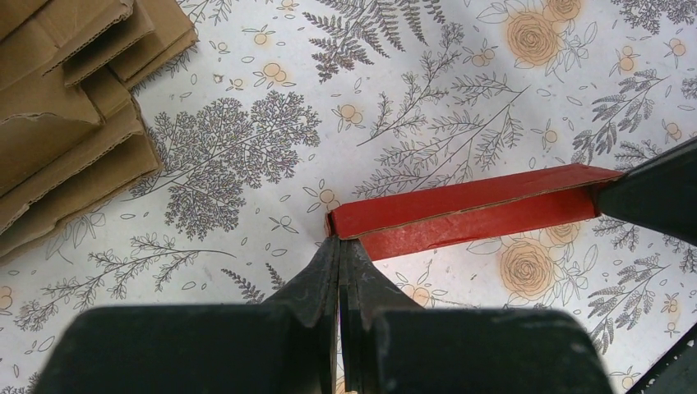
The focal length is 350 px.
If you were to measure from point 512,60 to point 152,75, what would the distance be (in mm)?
256

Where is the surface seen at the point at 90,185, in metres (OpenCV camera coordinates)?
(-0.141, -0.009, 0.190)

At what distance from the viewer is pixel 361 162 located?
241 millimetres

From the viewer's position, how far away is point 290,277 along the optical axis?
22.8 cm

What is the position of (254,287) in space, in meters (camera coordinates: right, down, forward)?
(-0.061, 0.056, 0.225)

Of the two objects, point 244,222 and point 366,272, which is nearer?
point 366,272

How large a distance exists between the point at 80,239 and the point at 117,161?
64mm

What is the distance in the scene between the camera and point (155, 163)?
0.641 ft

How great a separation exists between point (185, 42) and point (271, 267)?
151 millimetres

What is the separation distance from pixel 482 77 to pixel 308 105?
5.05 inches

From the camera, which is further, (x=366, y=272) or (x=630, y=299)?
(x=630, y=299)

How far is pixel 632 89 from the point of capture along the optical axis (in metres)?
0.268

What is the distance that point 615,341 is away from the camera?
24.3 centimetres

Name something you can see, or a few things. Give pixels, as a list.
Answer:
- box [468,209]

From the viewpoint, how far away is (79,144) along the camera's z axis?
0.639 ft

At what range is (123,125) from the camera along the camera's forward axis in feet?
0.605

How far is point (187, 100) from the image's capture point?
0.773 ft

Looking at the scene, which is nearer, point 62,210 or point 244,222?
point 62,210
